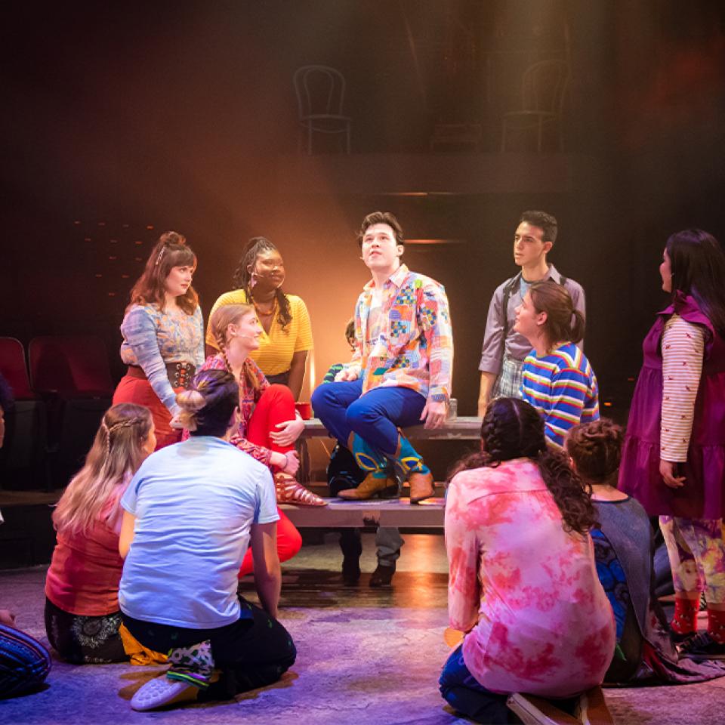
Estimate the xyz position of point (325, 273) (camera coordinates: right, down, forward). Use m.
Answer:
(-0.29, -0.70, 7.34)

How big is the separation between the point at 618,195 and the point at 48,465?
183 inches

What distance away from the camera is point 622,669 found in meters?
2.89

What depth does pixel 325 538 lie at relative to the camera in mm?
5742

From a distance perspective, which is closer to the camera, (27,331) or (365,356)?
(365,356)

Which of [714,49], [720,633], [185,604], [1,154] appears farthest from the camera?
[1,154]

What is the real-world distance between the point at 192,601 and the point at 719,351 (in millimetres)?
1978

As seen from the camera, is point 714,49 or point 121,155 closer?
point 714,49

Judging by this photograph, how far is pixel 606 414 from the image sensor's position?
711cm

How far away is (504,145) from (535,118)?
0.36 m

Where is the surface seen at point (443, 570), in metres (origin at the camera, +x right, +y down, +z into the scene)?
(0.42, 1.06, 4.80)

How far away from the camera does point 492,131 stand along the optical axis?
8672mm

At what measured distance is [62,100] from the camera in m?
7.32

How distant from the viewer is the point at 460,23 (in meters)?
8.82

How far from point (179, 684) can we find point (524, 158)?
567cm

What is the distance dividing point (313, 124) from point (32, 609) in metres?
4.99

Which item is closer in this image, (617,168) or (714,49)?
(714,49)

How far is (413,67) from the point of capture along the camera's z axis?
888 cm

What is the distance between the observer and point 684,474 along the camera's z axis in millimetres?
3312

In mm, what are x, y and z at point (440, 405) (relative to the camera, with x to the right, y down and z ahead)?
(336, 187, 4043)

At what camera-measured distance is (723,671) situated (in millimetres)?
3037

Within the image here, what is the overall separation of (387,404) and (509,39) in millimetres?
5765

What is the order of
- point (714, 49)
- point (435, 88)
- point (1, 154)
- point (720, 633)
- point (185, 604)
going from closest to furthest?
point (185, 604), point (720, 633), point (714, 49), point (1, 154), point (435, 88)
